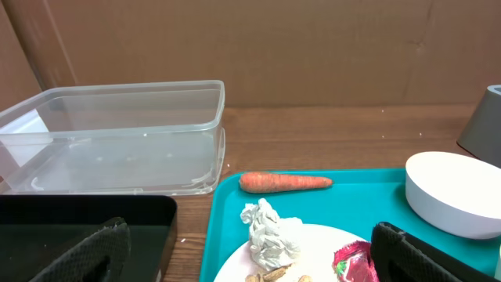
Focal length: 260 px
[request] How far must I translate sideways so my jaws align with the red wrapper? I need it in cm. Digits only. Positive means right.
[reply] 9.4
[request] Which side would I find the white plate near column 326, row 239 on relative to my fingers, left or right?
[reply] right
[request] How much does the wrist need to advance for the fingertips to be even with the white plate near column 326, row 239? I need it in cm. Digits only.
[reply] 12.7
[request] How far forward along the approach axis does the red wrapper sit relative to the gripper's fingertips? I need it in cm. Digits only.
[reply] 8.8
